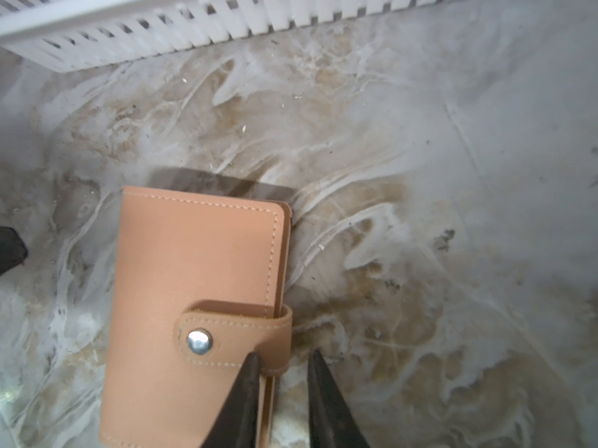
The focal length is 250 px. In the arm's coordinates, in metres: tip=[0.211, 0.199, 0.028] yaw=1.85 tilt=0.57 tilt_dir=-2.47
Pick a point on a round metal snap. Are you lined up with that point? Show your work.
Round metal snap: pixel (198, 341)
Where the gripper would land: (286, 366)
Offset right in the picture ≈ -0.032 m
Offset up in the picture ≈ 0.008 m
Picture right, in the arm's axes = (cos(yaw), sin(yaw)) = (cos(1.85), sin(1.85)) = (-0.276, 0.961)
Picture up, in the arm's axes = (-sin(yaw), cos(yaw)) = (-0.961, -0.276)
Move = offset right × picture right + offset up × picture up = -0.032 × (-0.276, 0.961) + 0.008 × (-0.961, -0.276) = (0.001, -0.033) m
Target = tip + move = (0.211, 0.199) + (0.001, -0.033) = (0.212, 0.166) m
Length of the move = √(0.001² + (-0.033)²) = 0.033 m
Lined up (within 0.02 m)? 0.033 ≥ 0.02, so no
